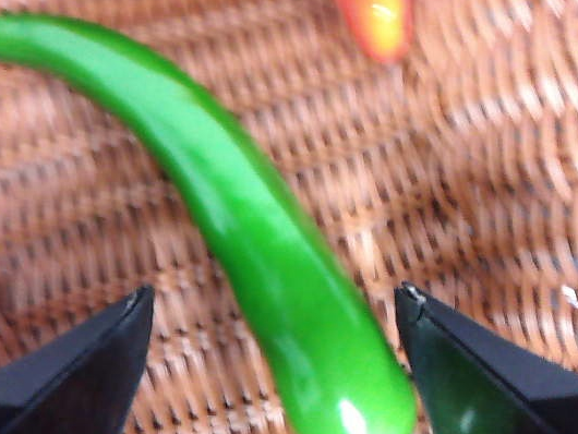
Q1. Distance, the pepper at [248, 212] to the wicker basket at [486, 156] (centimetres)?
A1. My estimate is 6.5 centimetres.

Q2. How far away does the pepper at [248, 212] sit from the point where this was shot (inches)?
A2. The camera is 4.5 inches from the pepper at [248, 212].

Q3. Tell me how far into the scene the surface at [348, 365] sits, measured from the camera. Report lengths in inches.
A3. About 4.5 inches.

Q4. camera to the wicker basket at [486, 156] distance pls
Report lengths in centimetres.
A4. Depth: 13.1 centimetres.

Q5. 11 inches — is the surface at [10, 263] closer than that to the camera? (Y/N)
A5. Y.

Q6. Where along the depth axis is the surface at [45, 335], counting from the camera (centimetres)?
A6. 13.8 centimetres.

